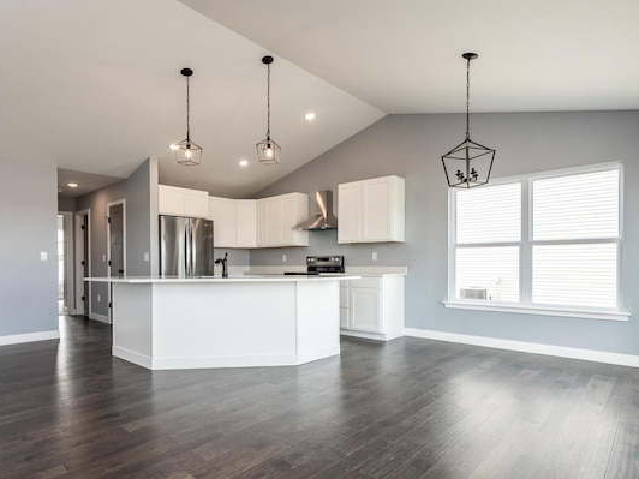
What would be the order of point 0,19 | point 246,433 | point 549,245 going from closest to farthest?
1. point 246,433
2. point 0,19
3. point 549,245

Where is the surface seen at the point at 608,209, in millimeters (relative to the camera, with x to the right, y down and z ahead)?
(3050, -314, 4178)

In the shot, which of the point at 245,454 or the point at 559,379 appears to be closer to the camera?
the point at 245,454

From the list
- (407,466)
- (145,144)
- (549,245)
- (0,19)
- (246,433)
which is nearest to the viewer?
(407,466)

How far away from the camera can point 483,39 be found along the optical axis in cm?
304

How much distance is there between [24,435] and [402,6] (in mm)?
3786

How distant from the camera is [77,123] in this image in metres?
4.75

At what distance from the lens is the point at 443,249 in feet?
17.5

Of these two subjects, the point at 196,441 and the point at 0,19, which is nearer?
the point at 196,441

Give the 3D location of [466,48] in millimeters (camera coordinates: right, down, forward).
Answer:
(1199, -1554, 3248)

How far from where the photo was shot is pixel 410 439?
2.38 meters

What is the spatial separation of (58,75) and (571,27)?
439 centimetres

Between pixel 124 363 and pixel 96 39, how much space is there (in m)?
3.13

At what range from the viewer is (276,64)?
434 centimetres

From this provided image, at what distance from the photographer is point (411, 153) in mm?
5682

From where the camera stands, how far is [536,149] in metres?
4.62

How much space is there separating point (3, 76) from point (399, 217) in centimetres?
470

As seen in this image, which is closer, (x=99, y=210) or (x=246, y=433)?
(x=246, y=433)

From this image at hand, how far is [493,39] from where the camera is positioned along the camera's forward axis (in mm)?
3013

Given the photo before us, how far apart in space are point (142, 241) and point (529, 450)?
5.66m

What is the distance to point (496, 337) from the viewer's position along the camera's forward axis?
484 cm

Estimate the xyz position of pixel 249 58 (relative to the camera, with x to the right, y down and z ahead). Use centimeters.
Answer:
(-73, -189, 417)

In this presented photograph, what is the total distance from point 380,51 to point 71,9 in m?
2.56
